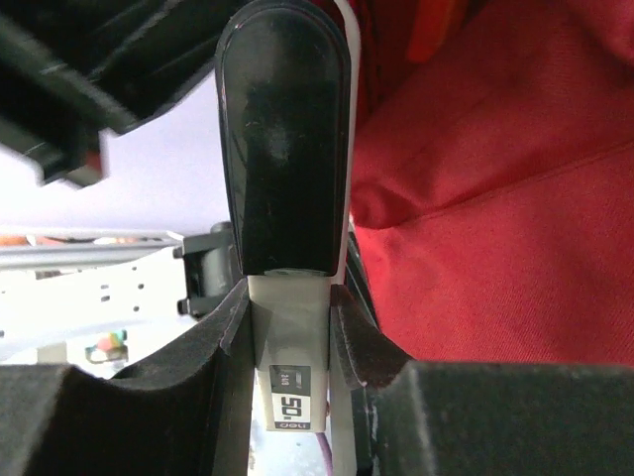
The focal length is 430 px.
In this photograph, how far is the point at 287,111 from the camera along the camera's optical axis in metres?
0.090

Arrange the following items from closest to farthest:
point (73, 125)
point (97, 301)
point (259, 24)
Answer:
1. point (259, 24)
2. point (73, 125)
3. point (97, 301)

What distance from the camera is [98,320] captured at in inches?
13.50

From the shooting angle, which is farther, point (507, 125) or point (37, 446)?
point (507, 125)

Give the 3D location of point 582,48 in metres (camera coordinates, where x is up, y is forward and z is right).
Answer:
(0.059, 0.132, 0.082)

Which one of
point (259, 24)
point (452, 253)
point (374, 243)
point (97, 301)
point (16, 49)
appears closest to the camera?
point (259, 24)

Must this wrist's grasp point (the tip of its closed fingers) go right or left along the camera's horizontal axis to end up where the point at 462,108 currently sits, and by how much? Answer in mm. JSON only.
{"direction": "right", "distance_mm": 67}

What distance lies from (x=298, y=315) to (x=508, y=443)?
0.095 m

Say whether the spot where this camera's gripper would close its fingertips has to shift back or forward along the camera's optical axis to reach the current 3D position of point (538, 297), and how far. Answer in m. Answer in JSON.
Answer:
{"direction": "forward", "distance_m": 0.028}

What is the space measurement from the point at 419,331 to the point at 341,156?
0.177 meters

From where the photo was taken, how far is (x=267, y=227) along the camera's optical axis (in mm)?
108

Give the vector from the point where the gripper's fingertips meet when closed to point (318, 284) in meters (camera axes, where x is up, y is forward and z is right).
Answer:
(0.006, -0.033, 0.008)

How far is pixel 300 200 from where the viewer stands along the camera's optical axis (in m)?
0.103

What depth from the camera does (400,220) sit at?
0.810 ft

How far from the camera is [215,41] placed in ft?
0.441

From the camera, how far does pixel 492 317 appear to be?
201 mm

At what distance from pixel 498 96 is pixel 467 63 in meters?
0.019

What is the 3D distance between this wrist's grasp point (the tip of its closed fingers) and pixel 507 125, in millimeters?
101

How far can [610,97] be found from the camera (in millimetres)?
132

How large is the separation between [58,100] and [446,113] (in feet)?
0.469

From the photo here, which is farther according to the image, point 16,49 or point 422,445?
point 16,49

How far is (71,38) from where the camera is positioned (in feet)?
0.378

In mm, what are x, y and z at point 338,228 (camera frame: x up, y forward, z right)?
(2, 107, 5)

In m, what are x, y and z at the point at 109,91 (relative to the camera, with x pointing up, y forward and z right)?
(0.043, 0.126, -0.062)

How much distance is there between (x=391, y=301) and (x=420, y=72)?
0.445 feet

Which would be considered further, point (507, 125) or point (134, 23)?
point (507, 125)
